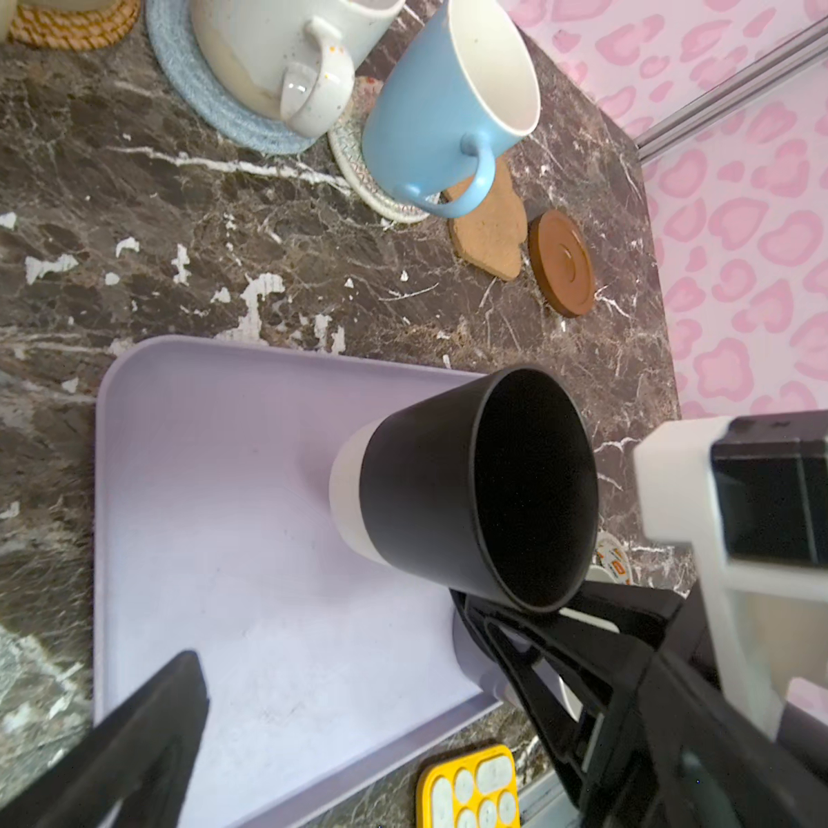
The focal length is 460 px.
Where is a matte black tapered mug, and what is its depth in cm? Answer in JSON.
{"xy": [421, 494], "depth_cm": 17.0}
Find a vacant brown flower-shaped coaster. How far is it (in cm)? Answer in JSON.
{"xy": [492, 230], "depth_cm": 42.3}
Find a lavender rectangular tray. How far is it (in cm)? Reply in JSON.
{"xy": [219, 444], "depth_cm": 23.7}
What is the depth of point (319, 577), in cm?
26.1
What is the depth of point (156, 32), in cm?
25.0
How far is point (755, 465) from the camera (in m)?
0.114
